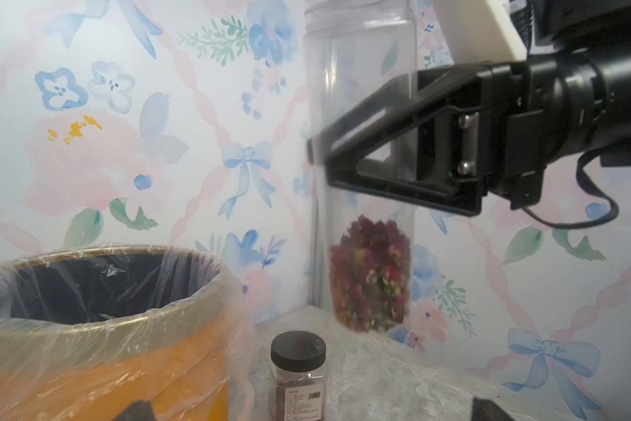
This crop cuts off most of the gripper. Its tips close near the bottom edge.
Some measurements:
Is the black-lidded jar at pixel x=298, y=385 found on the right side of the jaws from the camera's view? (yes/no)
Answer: no
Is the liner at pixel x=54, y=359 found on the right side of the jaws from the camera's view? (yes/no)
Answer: no
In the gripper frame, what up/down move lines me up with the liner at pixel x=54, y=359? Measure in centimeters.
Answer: The TCP, moving up or down in the gripper's frame to center on the liner at pixel x=54, y=359, needs to go 7.6 cm down.
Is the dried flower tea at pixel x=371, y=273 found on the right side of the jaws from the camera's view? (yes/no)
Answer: yes
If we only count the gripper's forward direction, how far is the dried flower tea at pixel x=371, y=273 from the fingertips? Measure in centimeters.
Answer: Roughly 10.1 cm ahead of the tips.
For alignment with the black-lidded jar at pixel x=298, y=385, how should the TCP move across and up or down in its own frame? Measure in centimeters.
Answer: To center the black-lidded jar at pixel x=298, y=385 on the tool axis, the gripper moves 2.3 cm to the left and 31.6 cm down.
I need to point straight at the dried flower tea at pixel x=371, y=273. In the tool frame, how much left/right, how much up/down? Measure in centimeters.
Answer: Shift 3.5 cm to the right and 2.4 cm down.
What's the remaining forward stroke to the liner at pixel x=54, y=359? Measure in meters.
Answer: 0.088 m more.
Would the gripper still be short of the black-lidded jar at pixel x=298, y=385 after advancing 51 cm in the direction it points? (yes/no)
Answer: no
